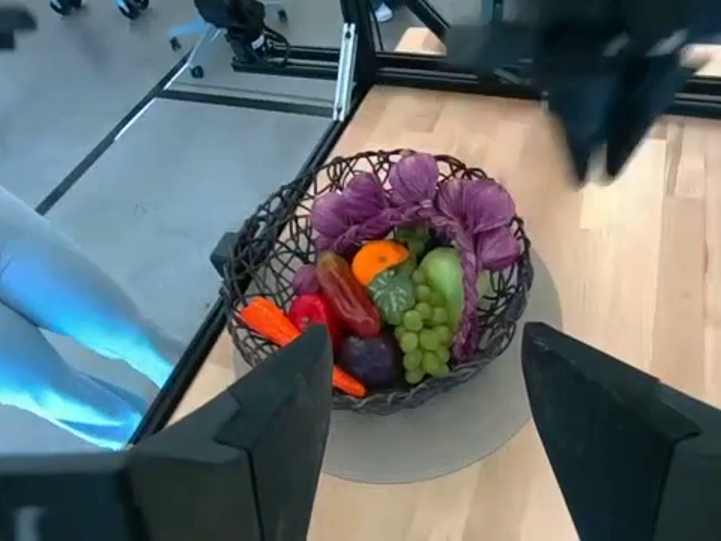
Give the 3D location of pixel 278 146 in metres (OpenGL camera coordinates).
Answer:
(-0.365, 0.560, -2.197)

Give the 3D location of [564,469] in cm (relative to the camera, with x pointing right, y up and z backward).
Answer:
(3.7, -3.6, -8.5)

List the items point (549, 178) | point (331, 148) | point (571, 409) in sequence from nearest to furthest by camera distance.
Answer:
1. point (571, 409)
2. point (549, 178)
3. point (331, 148)

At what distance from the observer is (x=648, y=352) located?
0.486 m

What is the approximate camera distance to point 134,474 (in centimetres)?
3.7

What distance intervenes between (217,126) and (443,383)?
7.400 feet

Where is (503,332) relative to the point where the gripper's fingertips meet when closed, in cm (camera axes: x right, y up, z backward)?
(11.0, -3.7, -31.0)

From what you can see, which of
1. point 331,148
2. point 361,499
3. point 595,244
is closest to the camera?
point 361,499

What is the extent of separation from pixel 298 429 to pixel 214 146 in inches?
93.70

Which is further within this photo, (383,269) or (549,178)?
(549,178)

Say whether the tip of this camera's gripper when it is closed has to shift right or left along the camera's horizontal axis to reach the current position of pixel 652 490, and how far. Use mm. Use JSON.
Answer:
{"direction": "right", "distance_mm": 22}

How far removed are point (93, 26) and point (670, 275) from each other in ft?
12.801

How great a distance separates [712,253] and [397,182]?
38.3cm

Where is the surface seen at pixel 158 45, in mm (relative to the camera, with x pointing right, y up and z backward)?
(-1237, 1380, -3002)

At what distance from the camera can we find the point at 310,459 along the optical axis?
0.083 meters

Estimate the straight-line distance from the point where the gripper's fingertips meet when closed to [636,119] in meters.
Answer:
0.254

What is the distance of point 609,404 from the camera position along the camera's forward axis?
7.0cm

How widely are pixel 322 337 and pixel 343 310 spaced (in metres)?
0.393

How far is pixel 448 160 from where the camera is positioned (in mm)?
546

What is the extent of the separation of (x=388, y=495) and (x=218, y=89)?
2.551 meters

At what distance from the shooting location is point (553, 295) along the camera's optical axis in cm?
54.6

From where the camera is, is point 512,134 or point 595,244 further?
point 512,134

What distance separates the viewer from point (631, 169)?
25.08 inches

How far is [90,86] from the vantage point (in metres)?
2.799

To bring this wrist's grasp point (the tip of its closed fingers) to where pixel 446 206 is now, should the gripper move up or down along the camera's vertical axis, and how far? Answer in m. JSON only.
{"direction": "up", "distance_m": 0.082}

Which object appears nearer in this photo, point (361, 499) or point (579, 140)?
point (579, 140)

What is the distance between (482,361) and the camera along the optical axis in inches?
15.93
